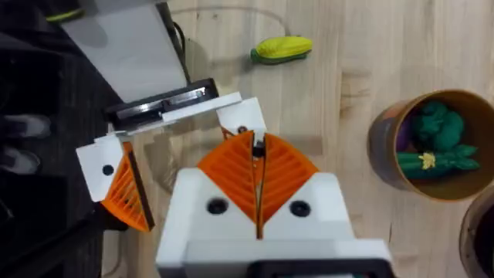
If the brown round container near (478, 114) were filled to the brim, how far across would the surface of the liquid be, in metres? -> 0.134
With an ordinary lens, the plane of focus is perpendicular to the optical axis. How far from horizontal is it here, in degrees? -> 1
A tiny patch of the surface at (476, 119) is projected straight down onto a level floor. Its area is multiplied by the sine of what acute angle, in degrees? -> 16
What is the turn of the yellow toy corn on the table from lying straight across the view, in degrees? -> 8
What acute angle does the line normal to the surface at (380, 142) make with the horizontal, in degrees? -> 7
